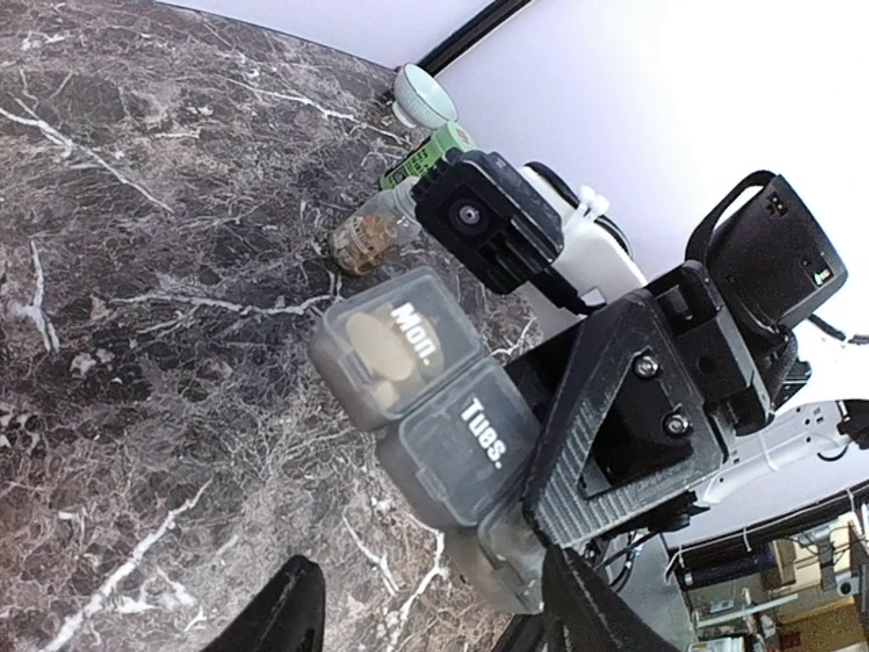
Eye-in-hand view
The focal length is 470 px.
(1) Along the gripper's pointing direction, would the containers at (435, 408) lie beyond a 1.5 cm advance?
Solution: yep
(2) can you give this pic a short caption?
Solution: a black robot gripper holds a translucent pill organizer over a dark marbled tabletop.
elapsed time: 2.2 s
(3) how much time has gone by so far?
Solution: 2.2 seconds
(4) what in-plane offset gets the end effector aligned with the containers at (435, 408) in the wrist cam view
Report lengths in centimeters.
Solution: right: 0.0 cm, up: 2.8 cm
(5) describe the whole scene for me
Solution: a black robotic gripper is reaching over a dark, white-veined marble-look surface and holding a see-through pill organizer with day labels. behind it are a clear jar, a green package and a pale bowl. a white wall or panel fills the background, with some cluttered shelving off in the lower right corner.
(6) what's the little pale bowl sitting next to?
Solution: it's next to a green package near the edge of the marbled surface.
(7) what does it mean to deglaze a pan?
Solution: adding liquid to loosen the browned bits
